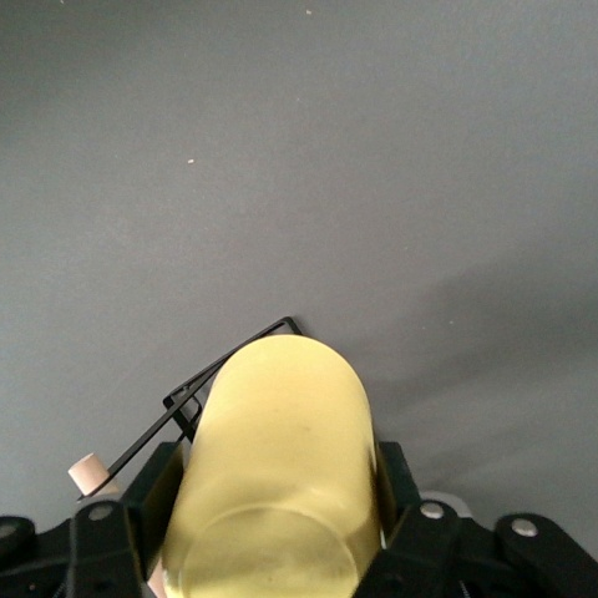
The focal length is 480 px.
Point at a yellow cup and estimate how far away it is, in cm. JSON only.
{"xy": [274, 520], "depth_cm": 11.7}
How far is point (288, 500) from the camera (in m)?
0.12
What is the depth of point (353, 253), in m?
0.35
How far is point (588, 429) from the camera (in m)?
0.34
